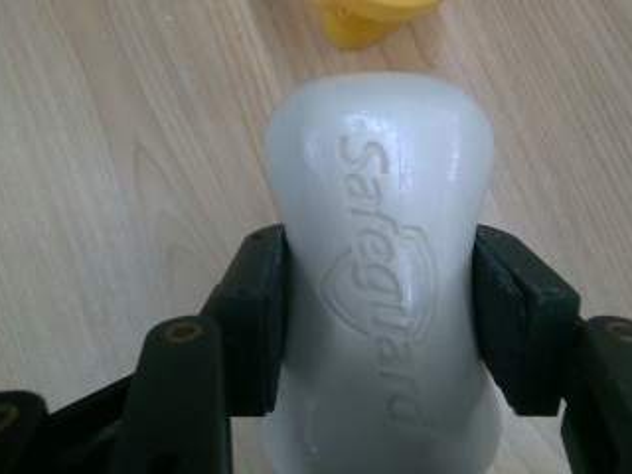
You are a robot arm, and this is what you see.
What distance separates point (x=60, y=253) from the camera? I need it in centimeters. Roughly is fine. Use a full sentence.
The distance between the lens and point (x=60, y=253) is 19 cm.
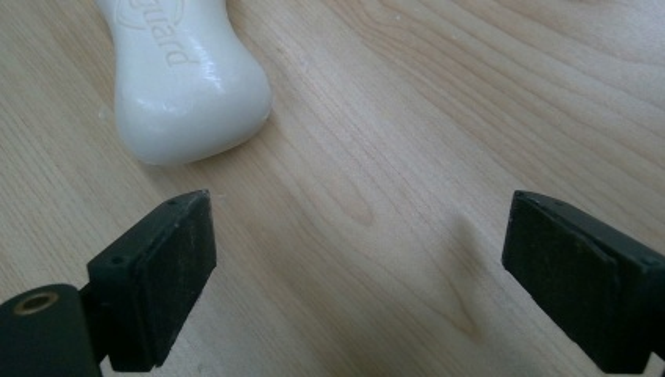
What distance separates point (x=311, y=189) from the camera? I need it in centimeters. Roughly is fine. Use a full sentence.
The distance between the lens and point (x=311, y=189) is 12 cm.
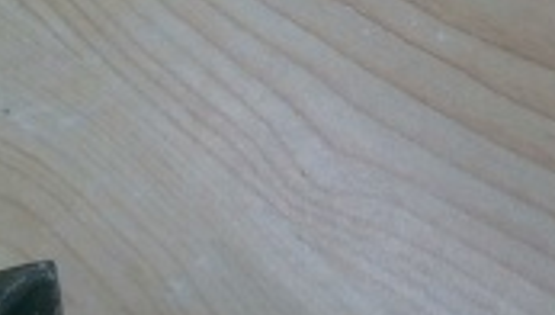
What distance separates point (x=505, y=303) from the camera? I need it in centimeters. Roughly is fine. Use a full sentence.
The distance between the lens and point (x=505, y=303) is 12 cm.
